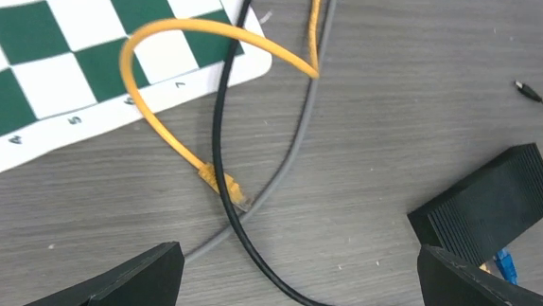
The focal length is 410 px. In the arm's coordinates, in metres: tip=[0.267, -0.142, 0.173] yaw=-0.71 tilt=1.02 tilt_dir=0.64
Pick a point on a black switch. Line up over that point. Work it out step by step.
Black switch: at (487, 207)
Going straight down, the gripper lands at: (226, 249)
Gap right in the picture ≈ 0.218 m
Gap up in the picture ≈ 0.035 m
Picture right, in the arm's axes = (cos(yaw), sin(yaw)) = (cos(-0.71), sin(-0.71)) = (0.758, -0.652)
Picture up, in the arm's axes = (-sin(yaw), cos(yaw)) = (0.652, 0.758)
Move = gap right * picture right + gap up * picture up = 0.218 * (0.758, -0.652) + 0.035 * (0.652, 0.758) = (0.188, -0.116) m
New position = tip + move = (0.267, -0.142) + (0.188, -0.116) = (0.455, -0.258) m
Distance to move = sqrt(0.188^2 + (-0.116)^2) = 0.221 m
Lined up before moving (within 0.02 m)? 0.221 >= 0.02, so no
